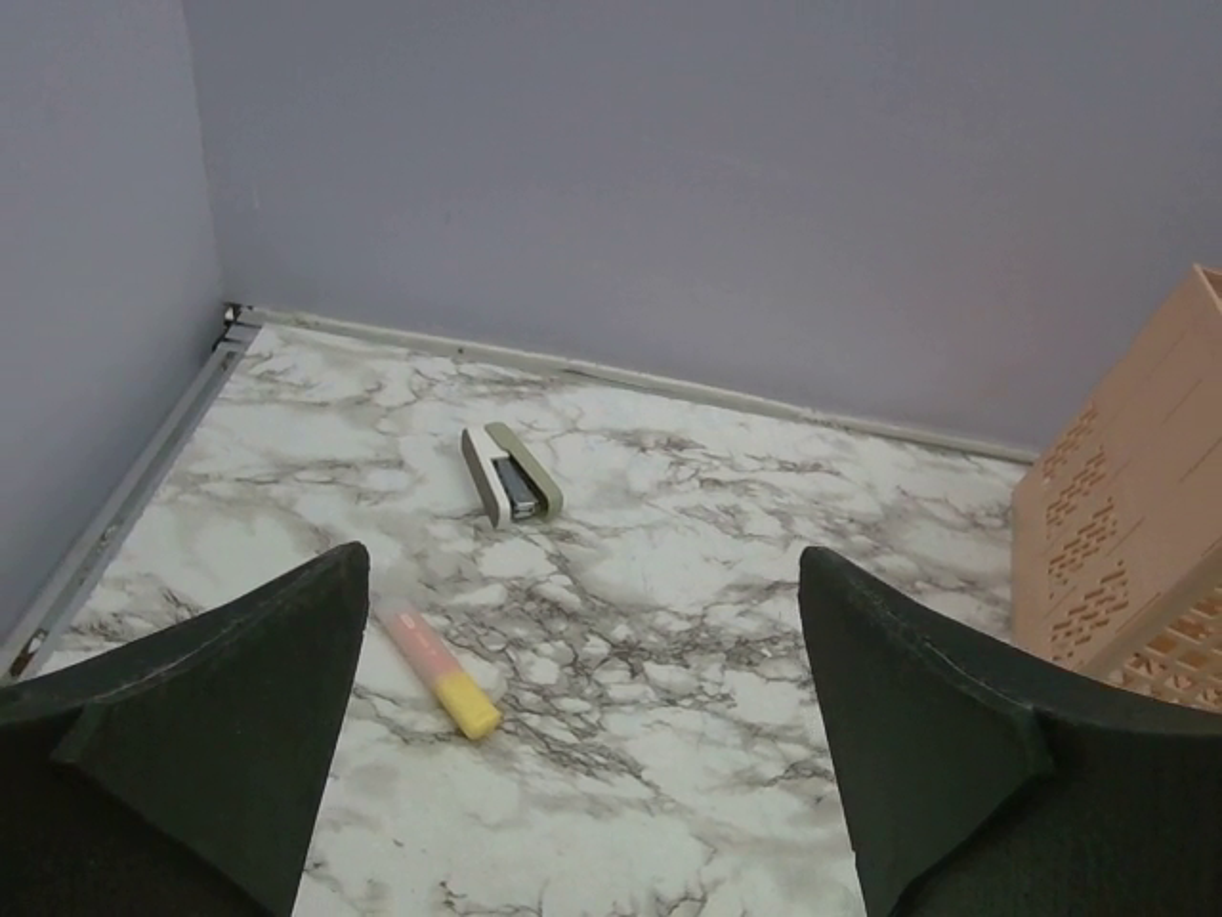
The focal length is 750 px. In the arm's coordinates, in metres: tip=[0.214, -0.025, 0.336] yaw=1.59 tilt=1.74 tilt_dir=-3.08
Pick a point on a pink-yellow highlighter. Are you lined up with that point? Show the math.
Pink-yellow highlighter: pixel (440, 673)
Where the gripper would land if it went straight down: below the image
Error right in the image ~ -0.033 m
Error up in the image ~ 0.172 m
Image right, in the arm's axes = (cos(yaw), sin(yaw)) = (cos(1.59), sin(1.59)) = (-0.019, 1.000)
Image up, in the arm's axes = (-sin(yaw), cos(yaw)) = (-1.000, -0.019)
Move = error right * image right + error up * image up = -0.033 * (-0.019, 1.000) + 0.172 * (-1.000, -0.019) = (-0.171, -0.036) m
New position = tip + move = (0.214, -0.025) + (-0.171, -0.036) = (0.043, -0.061) m
Length of the move = sqrt((-0.171)**2 + (-0.036)**2) = 0.175 m
Lined up (within 0.02 m)? 0.175 >= 0.02, so no
